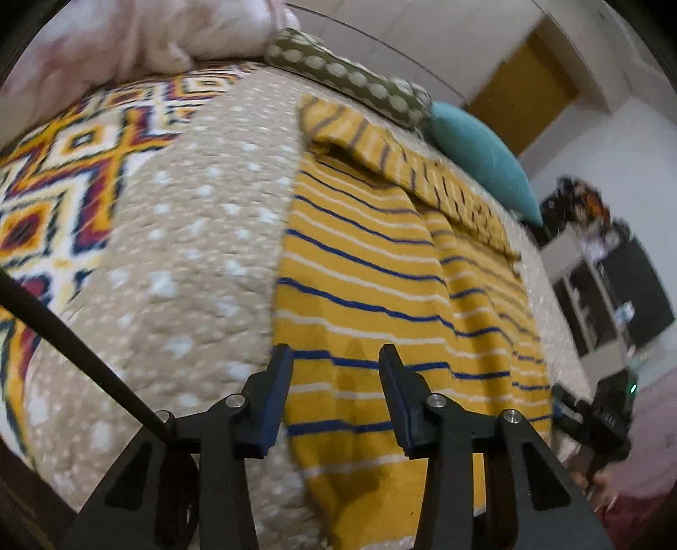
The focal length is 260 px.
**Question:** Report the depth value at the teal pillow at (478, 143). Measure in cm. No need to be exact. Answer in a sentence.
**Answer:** The teal pillow at (478, 143) appears at a camera distance of 49 cm.

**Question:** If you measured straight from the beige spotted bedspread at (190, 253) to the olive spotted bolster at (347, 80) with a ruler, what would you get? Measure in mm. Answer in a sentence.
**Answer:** distance from the beige spotted bedspread at (190, 253) to the olive spotted bolster at (347, 80) is roughly 539 mm

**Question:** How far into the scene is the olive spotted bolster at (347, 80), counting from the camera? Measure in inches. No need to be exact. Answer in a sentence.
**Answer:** From the lens, the olive spotted bolster at (347, 80) is about 18 in away.

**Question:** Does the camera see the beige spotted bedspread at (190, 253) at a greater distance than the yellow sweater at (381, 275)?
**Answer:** no

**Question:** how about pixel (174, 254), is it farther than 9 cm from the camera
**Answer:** yes

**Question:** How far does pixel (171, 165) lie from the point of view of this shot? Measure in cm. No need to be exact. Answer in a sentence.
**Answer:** From where the picture was taken, pixel (171, 165) is about 17 cm away.

